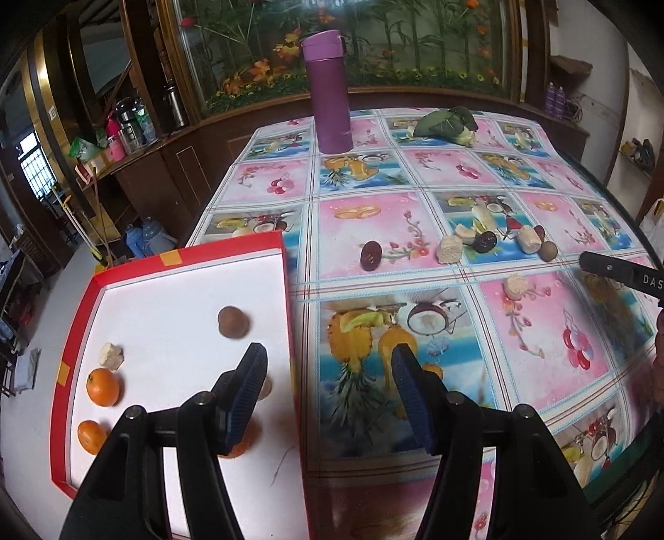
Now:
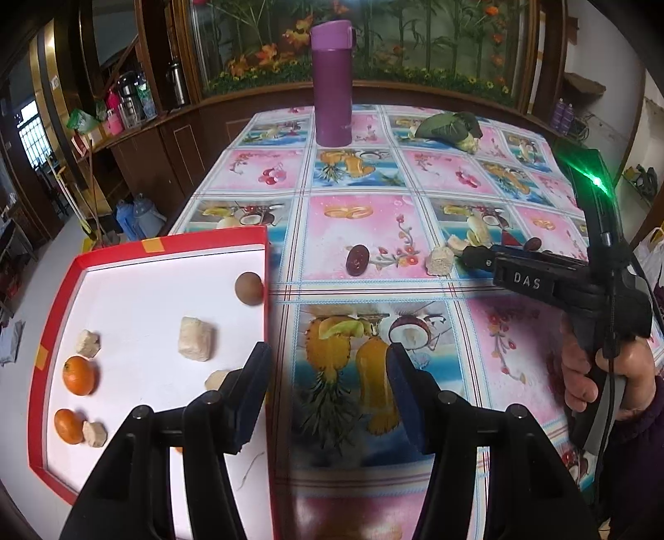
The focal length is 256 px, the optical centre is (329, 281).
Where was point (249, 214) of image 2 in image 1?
[262, 223]
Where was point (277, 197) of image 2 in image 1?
[287, 205]
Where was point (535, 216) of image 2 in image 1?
[537, 200]
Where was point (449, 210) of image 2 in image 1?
[453, 202]
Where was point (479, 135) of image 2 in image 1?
[475, 128]
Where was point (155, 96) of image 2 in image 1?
[154, 120]
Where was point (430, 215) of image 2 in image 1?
[435, 208]
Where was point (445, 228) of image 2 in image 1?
[451, 219]
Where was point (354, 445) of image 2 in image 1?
[383, 431]
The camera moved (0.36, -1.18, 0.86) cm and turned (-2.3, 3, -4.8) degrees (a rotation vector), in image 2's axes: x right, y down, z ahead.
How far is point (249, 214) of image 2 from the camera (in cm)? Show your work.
Match in image 1: (262, 223)
Lens distortion: small
Corrected for the turn = (262, 223) rotated by (2.3, -3, 4.8) degrees = (252, 205)
Shift in y = 205 - 214 = -9 px, too small to triangulate
Estimated depth ≈ 28.7 cm
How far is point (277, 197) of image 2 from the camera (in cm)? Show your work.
Match in image 1: (287, 205)
Lens distortion: small
Corrected for the turn = (287, 205) rotated by (2.3, -3, 4.8) degrees = (280, 189)
Shift in y = 189 - 197 = -8 px, too small to triangulate
Estimated depth ≈ 30.5 cm
